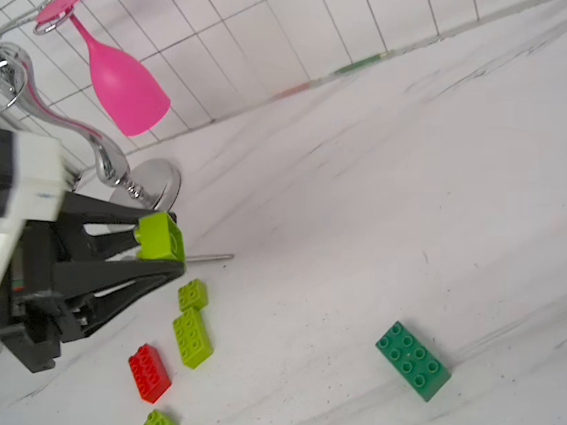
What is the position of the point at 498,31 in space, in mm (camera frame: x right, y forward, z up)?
(286, 600, 223)

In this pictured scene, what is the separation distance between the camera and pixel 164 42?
2.489 ft

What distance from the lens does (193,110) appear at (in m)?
0.86

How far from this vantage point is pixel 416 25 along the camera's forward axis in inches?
26.19

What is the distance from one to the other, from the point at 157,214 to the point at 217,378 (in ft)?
0.87

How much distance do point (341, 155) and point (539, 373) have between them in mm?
351

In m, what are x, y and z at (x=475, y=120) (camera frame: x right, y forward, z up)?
(0.229, 0.537, 0.101)

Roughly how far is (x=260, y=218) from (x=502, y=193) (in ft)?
1.01

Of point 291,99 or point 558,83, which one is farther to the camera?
point 291,99

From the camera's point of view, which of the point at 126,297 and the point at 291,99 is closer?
the point at 126,297

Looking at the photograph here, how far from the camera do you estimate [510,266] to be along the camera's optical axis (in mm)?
421

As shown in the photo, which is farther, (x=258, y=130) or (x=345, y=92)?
(x=258, y=130)

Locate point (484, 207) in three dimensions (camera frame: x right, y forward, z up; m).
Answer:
(0.211, 0.468, 0.004)

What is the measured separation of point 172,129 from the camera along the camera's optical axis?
901mm

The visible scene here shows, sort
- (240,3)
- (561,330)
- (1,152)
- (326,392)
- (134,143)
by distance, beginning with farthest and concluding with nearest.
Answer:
(134,143) > (240,3) > (326,392) > (561,330) > (1,152)

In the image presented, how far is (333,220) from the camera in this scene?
56.6cm

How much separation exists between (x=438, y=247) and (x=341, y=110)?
0.907 feet

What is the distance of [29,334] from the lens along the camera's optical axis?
0.903 feet

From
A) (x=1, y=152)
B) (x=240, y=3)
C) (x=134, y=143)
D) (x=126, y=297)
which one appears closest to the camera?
(x=1, y=152)

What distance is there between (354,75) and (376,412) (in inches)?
18.43

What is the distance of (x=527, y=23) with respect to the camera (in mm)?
579

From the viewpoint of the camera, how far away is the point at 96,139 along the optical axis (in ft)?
2.33

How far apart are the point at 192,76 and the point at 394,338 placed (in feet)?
1.84
